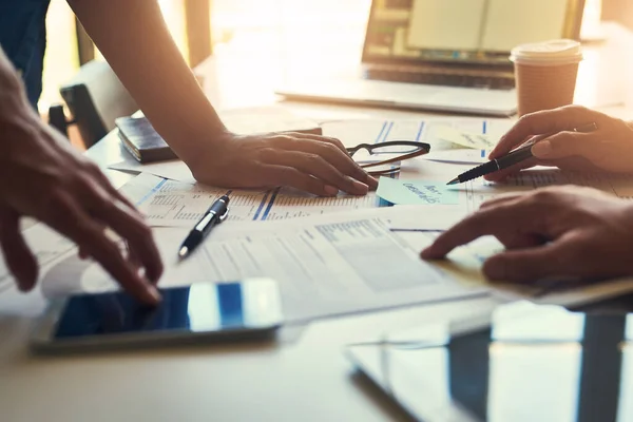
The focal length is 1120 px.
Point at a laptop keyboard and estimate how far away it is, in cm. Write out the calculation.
Location: (442, 78)
Endpoints: (365, 74), (514, 83)
Apparent size = sqrt((514 - 365)**2 + (83 - 74)**2) = 149 px
Actual size ~ 18.3 cm
Distance = focal length * actual size / apparent size = 1120 * 18.3 / 149 = 137.6 cm
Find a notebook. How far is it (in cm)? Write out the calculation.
Location: (233, 121)
Endpoints: (121, 140), (318, 123)
Apparent size = sqrt((318 - 121)**2 + (140 - 123)**2) = 198 px
Actual size ~ 20.1 cm
Distance = focal length * actual size / apparent size = 1120 * 20.1 / 198 = 113.7 cm
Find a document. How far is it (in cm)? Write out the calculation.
Location: (298, 266)
Endpoints: (63, 260), (487, 291)
Apparent size = sqrt((487 - 63)**2 + (291 - 260)**2) = 425 px
Actual size ~ 31.2 cm
Distance = focal length * actual size / apparent size = 1120 * 31.2 / 425 = 82.2 cm
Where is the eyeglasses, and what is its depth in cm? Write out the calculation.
Location: (391, 151)
Endpoints: (350, 155), (429, 148)
Apparent size = sqrt((429 - 350)**2 + (155 - 148)**2) = 79 px
Actual size ~ 7.7 cm
Distance = focal length * actual size / apparent size = 1120 * 7.7 / 79 = 109.2 cm
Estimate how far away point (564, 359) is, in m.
0.704
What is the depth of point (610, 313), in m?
0.748
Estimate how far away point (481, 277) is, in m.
0.798
